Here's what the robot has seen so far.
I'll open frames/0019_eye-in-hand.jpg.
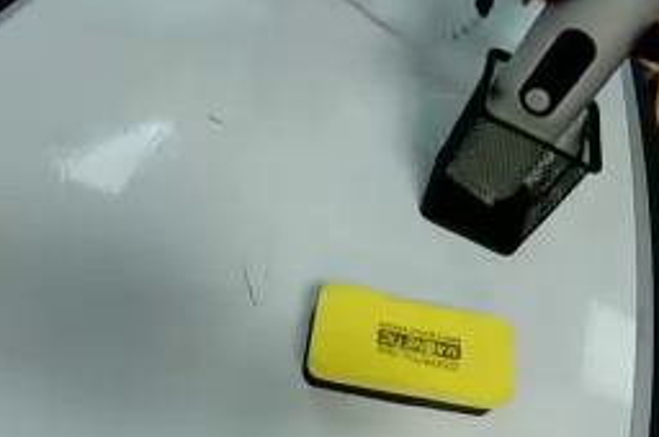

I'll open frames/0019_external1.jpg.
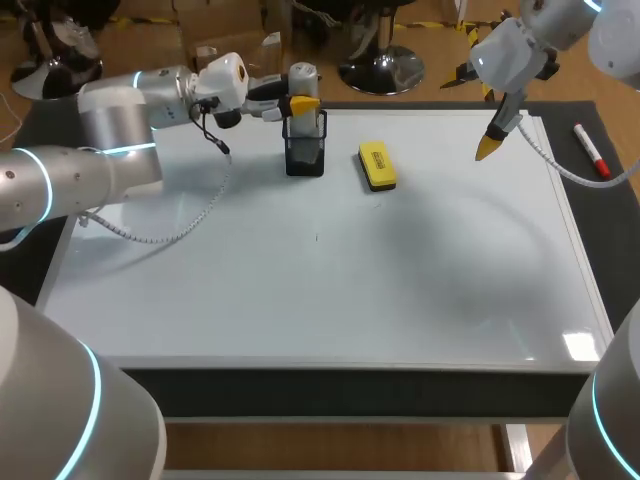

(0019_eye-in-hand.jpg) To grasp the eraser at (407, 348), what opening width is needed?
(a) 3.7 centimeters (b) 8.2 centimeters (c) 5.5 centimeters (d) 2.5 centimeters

c

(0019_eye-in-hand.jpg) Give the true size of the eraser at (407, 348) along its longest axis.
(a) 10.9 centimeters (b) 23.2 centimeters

a

